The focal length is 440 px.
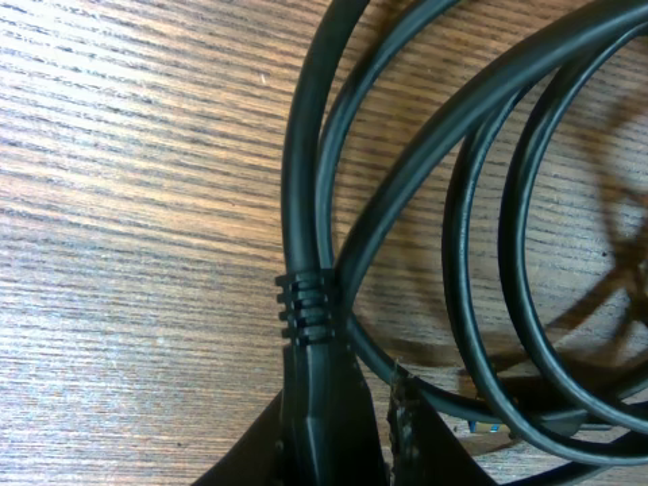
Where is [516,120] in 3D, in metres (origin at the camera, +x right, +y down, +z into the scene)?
(0.047, -0.030, 0.103)

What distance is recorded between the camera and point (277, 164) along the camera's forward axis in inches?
3.98

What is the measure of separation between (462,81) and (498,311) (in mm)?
61

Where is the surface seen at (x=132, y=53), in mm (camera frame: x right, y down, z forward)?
(-39, -39, 93)

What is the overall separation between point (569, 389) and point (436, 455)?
0.205 ft

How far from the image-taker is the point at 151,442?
118 millimetres

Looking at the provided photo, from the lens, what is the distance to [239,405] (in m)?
0.117

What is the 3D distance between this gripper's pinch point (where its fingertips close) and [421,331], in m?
0.031

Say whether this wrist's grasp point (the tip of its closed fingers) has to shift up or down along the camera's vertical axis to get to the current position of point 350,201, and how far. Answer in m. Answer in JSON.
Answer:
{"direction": "up", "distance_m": 0.044}

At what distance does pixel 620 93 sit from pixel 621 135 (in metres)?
0.010

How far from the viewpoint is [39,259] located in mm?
103

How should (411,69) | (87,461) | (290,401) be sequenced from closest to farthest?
1. (290,401)
2. (411,69)
3. (87,461)

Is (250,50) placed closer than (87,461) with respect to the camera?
Yes

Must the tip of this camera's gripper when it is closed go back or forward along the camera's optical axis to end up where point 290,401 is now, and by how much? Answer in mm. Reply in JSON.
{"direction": "back", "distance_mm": 19}

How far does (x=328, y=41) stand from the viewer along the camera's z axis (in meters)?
0.084

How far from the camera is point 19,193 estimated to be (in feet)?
0.323

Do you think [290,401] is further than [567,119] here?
No

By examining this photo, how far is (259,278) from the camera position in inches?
4.27

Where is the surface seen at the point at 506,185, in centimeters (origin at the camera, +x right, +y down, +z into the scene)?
(4.2, -1.3, 9.7)

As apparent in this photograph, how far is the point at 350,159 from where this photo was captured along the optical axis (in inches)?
4.02

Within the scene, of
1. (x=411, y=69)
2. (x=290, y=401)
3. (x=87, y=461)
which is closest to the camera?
(x=290, y=401)

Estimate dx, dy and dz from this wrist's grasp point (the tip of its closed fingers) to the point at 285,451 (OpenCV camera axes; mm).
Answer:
(-12, -1, -26)

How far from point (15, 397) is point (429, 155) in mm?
113

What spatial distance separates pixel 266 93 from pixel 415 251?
0.168 ft

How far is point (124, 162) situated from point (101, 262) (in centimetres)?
2.4

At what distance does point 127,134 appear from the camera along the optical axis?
9.7 cm

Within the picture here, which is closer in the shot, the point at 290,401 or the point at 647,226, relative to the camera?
the point at 290,401
